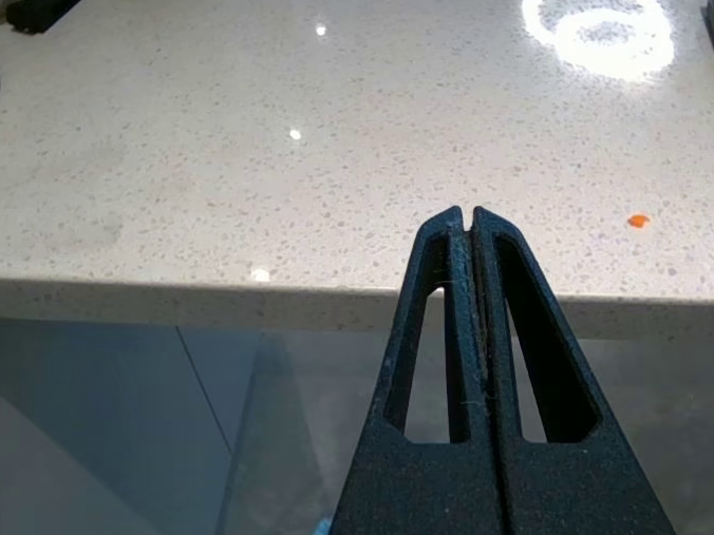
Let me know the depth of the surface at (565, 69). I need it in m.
I'd estimate 0.453 m.
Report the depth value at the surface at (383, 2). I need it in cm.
About 52.3 cm from the camera.
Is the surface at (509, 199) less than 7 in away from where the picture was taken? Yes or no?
no
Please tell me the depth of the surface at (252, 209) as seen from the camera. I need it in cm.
Estimated at 38.2 cm.
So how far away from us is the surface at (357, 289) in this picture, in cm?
I'd estimate 34.3 cm.
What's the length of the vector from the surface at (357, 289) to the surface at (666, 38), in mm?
Somewhere around 307 mm.
